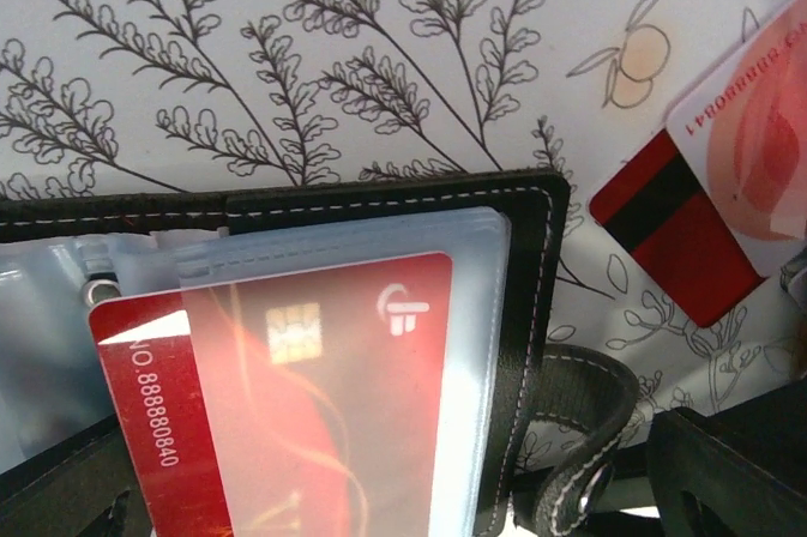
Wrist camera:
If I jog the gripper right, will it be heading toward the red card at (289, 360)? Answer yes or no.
No
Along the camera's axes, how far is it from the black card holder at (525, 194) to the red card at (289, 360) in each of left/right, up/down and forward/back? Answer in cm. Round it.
4 left / 3 down / 1 back
